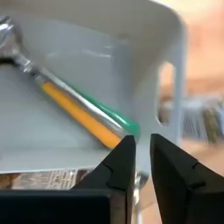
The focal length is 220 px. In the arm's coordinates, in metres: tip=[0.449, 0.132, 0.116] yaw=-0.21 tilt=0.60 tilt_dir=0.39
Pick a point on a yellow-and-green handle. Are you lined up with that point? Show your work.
Yellow-and-green handle: at (67, 103)
Going straight down, the gripper lands at: (79, 123)
Offset right in the image ≈ -0.011 m
Offset up in the image ≈ 0.018 m
Image right, in the arm's axes = (cos(yaw), sin(yaw)) = (cos(-0.21), sin(-0.21)) = (0.978, -0.208)
Image up, in the arm's axes = (-sin(yaw), cos(yaw)) = (0.208, 0.978)
Move = offset right × image right + offset up × image up = -0.011 × (0.978, -0.208) + 0.018 × (0.208, 0.978) = (-0.007, 0.020) m
Target = tip + move = (0.449, 0.132) + (-0.007, 0.020) = (0.442, 0.152) m
Distance to move = √((-0.007)² + 0.020²) = 0.021 m
Lined up (within 0.02 m)? 0.021 ≥ 0.02, so no
